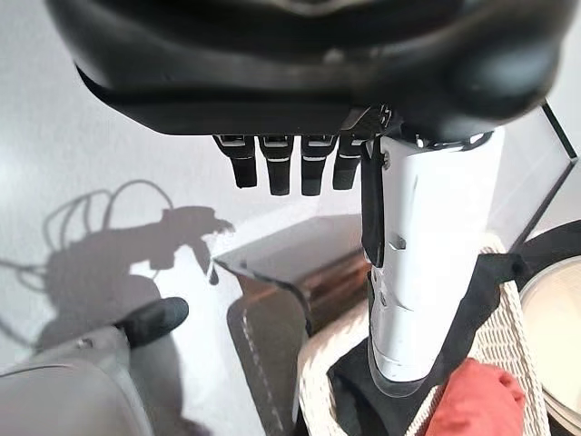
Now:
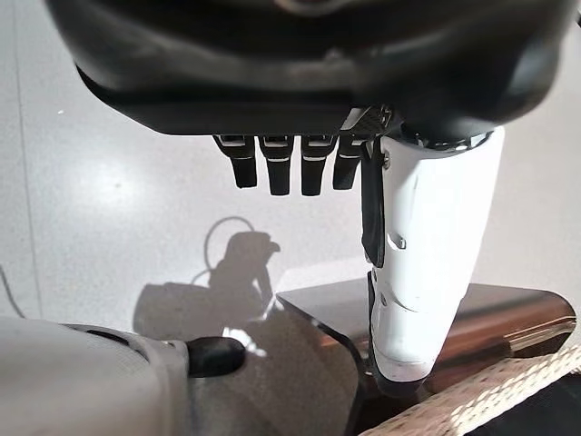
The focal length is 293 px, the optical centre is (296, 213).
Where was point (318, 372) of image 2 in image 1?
[265, 314]
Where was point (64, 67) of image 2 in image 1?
out of view
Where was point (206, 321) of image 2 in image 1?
[138, 289]
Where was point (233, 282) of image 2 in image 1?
[163, 242]
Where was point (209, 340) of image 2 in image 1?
[146, 307]
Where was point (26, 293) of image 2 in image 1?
out of view
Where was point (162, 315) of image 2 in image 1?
[82, 292]
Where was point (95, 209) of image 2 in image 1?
out of view
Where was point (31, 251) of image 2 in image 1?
out of view
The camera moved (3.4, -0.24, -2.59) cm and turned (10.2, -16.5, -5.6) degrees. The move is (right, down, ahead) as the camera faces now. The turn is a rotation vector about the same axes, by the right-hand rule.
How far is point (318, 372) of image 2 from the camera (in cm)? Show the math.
Same point in image 1: (265, 314)
Lens distortion: small
With the camera's turn undone = (265, 314) rotated by (-10.2, 16.5, 5.6) degrees = (338, 378)
Parallax in x = 338 - 318 = 20 px
Pixels from centre = 338 - 296 = 42 px
Depth = (focal length * move right - pixels from centre * move ahead) / parallax = (293 * 3.4 - 42 * (-2.59)) / 20 = (996.2 - (-108.78)) / 20 = 1104.98 / 20 = 55.2 cm
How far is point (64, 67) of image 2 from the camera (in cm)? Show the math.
Same point in image 1: out of view, so can't triangulate
Depth by eye ≈ 62.1 cm
